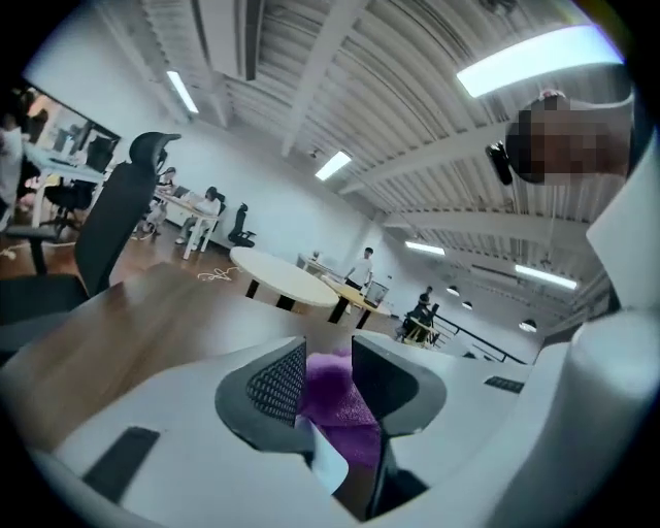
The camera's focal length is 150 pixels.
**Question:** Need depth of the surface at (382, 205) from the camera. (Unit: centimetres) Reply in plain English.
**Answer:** The camera is separated from the surface at (382, 205) by 397.4 cm.

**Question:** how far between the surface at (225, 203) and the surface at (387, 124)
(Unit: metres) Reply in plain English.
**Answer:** distance from the surface at (225, 203) to the surface at (387, 124) is roughly 3.362 m

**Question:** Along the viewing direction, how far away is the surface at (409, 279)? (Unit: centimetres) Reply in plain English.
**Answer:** The estimated depth of the surface at (409, 279) from the camera is 511.9 cm.

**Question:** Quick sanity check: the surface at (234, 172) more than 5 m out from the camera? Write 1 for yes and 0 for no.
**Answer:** 0

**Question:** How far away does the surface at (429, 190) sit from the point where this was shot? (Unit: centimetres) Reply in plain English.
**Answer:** The surface at (429, 190) sits 236.5 cm from the camera.

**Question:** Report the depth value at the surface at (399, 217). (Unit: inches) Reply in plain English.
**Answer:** From the lens, the surface at (399, 217) is about 147.9 in away.

